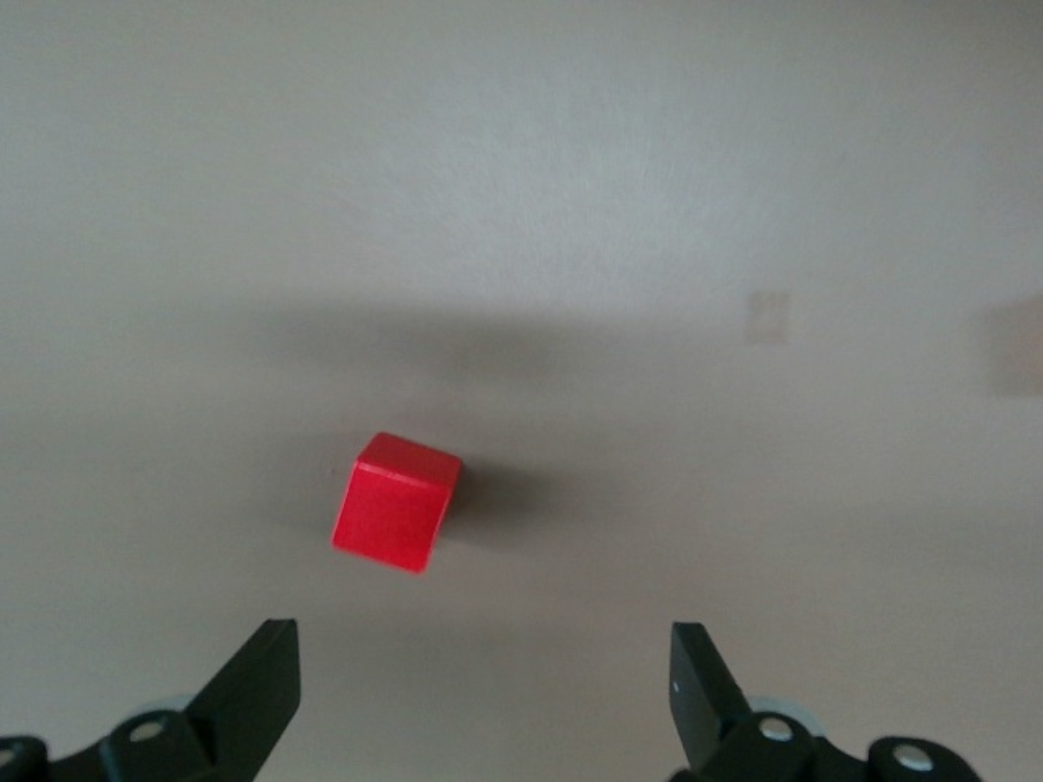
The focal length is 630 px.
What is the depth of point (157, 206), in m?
0.321
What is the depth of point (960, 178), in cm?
32.4
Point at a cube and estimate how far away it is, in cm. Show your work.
Position in the image: (396, 502)
Endpoints: (376, 560), (415, 443)
Size in the image = √((415 − 376)² + (560 − 443)²) = 123 px
Actual size ≈ 6.5 cm
Depth = focal length × actual size ÷ size in the image = 630 × 6.5 ÷ 123 = 33.3 cm
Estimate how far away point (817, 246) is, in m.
0.331
